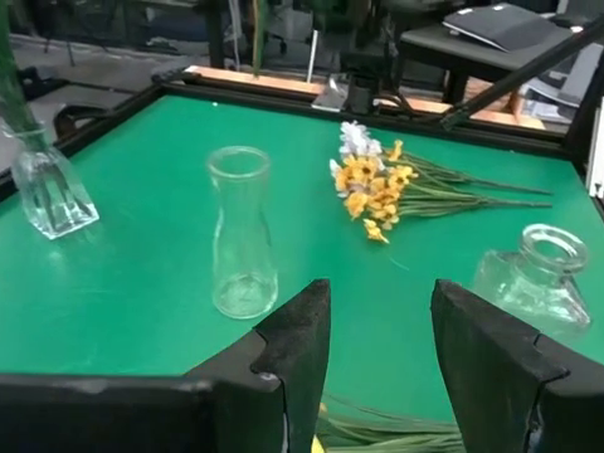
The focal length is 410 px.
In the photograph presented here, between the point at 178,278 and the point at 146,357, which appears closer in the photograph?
the point at 146,357

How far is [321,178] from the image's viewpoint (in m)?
0.56

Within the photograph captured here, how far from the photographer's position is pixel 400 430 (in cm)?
27.6

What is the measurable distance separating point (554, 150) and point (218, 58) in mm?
1886

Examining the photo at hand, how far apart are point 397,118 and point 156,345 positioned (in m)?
0.53

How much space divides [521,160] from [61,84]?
3.25 meters

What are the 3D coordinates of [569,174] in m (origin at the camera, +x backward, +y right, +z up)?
(-0.603, 0.418, 0.082)

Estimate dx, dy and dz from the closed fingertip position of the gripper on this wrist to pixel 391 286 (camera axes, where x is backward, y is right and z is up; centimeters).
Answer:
(-29.4, 7.2, -4.0)

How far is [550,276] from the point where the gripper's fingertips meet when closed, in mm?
211

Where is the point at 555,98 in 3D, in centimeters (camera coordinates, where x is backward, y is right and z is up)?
(-179.8, 117.7, 59.4)

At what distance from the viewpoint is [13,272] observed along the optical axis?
40.2cm

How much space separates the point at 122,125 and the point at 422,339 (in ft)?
1.83

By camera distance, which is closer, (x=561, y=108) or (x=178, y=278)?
(x=178, y=278)

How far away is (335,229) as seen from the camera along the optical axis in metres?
0.47

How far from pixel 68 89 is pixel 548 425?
348.3cm

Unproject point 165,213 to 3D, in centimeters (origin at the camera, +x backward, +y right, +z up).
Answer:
(-48.6, -15.7, 1.5)

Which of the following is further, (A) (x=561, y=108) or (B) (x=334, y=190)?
(A) (x=561, y=108)

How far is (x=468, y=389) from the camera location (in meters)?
0.08

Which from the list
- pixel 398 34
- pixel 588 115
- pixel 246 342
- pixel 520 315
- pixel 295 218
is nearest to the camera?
pixel 246 342

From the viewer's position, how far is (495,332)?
0.07 m

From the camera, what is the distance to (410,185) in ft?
1.67

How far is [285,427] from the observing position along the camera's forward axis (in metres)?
0.07

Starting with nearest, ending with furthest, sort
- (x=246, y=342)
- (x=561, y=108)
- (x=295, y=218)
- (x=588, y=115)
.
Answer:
(x=246, y=342), (x=295, y=218), (x=588, y=115), (x=561, y=108)

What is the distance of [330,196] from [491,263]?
10.26 inches

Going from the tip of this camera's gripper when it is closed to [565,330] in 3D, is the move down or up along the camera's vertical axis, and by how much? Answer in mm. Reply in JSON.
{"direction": "down", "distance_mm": 50}

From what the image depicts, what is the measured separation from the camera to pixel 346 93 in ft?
2.42

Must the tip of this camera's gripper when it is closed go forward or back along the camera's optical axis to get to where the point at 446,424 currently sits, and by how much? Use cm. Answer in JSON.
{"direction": "forward", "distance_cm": 17.6}
